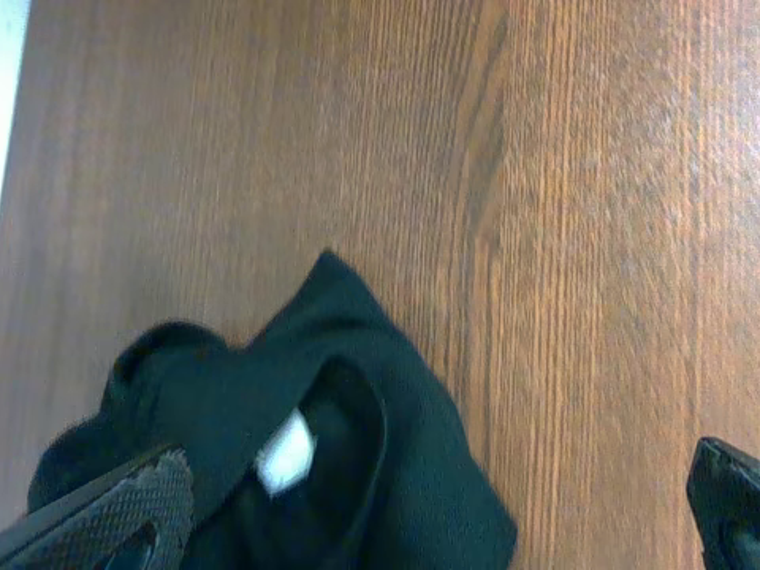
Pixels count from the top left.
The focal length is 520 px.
### Are the fingertips left or right of the dark cloth @ (391, 507) from this viewpoint?
right

### down or up in the image to keep the gripper away from the dark cloth @ (391, 507)?
up

### Does the hand show up to the right of the small white tag in the frame?
yes

### Does moving the gripper forward 100 mm result in the fingertips passing the dark cloth @ (391, 507)?
yes

